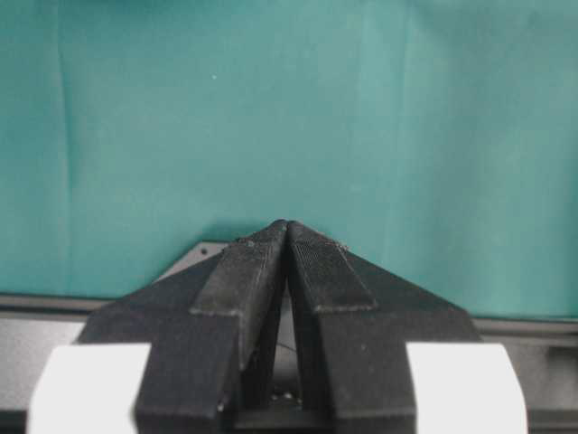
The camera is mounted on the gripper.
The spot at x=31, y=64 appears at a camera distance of 40.1 centimetres.
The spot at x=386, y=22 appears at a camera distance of 40.1 centimetres.
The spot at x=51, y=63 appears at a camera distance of 40.1 centimetres.
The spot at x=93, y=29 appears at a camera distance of 39.7 centimetres.
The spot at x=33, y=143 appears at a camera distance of 41.3 centimetres.
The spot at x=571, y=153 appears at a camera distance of 42.7 centimetres.
